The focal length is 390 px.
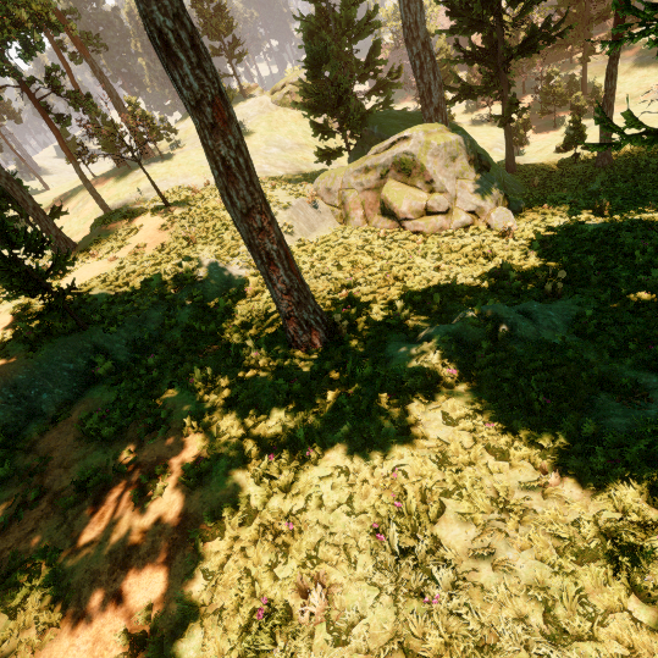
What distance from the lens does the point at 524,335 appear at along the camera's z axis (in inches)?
302

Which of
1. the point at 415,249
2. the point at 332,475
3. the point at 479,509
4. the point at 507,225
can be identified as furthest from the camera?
the point at 507,225

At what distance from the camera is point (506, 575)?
3881mm

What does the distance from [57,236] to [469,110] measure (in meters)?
60.4

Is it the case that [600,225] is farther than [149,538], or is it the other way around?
[600,225]

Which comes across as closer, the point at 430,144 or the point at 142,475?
the point at 142,475

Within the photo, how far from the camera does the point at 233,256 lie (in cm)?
1417

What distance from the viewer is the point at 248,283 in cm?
1303

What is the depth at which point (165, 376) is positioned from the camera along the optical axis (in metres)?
9.34

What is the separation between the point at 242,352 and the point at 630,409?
278 inches

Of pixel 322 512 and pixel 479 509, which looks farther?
pixel 322 512

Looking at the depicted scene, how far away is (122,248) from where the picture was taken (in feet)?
55.4

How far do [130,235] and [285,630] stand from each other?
1767cm

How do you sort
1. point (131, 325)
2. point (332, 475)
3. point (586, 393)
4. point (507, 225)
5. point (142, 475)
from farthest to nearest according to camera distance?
point (507, 225) > point (131, 325) > point (142, 475) > point (586, 393) > point (332, 475)

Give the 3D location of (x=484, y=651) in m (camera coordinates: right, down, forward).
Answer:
(1.34, 2.78, 3.35)

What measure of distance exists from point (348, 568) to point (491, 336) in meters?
4.96

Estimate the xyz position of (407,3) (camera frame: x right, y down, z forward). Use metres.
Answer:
(4.37, -18.20, 21.81)

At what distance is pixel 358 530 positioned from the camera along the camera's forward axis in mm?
4716

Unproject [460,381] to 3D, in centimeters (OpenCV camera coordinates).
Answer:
(234, 93, 690)

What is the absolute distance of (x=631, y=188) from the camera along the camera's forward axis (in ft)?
65.6

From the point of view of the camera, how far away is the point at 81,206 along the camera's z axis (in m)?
39.9

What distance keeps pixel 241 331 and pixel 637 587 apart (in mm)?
8782

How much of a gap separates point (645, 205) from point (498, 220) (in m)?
7.58
